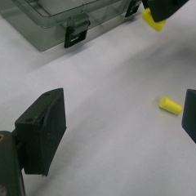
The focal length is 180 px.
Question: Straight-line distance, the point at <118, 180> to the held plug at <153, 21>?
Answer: Somewhere around 14 cm.

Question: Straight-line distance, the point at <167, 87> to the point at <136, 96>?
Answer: Somewhere around 5 cm.

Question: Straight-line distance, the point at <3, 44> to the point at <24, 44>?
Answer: Somewhere around 2 cm.

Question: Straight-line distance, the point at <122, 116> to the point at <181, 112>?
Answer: Somewhere around 8 cm.

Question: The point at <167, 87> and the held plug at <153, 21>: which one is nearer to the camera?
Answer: I'd say the held plug at <153, 21>.

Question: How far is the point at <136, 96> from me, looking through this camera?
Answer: 19 cm from the camera.

